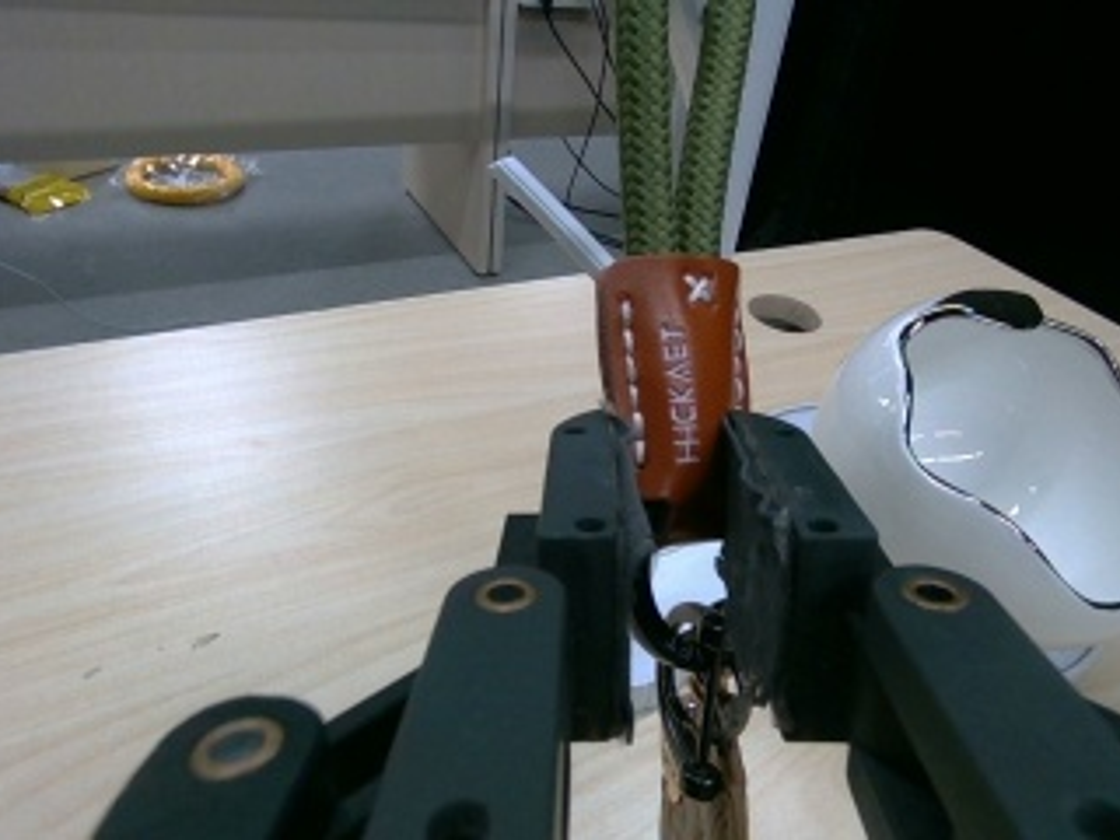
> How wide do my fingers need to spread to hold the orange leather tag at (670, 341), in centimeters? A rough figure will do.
2
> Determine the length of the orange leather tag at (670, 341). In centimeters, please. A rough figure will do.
4
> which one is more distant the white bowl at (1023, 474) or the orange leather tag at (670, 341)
white bowl
